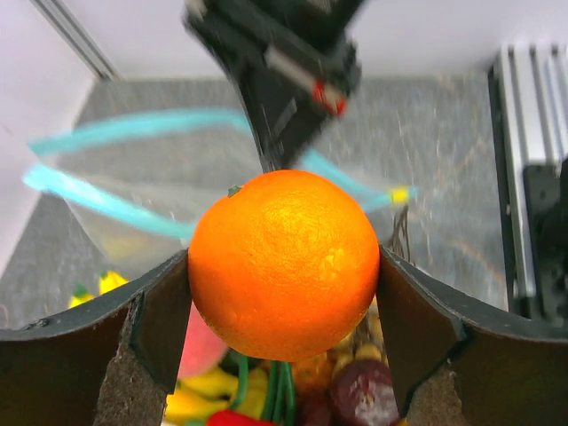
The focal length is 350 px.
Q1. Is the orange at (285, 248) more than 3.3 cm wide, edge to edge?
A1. Yes.

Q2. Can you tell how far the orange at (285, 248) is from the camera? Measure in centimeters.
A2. The camera is separated from the orange at (285, 248) by 11.5 cm.

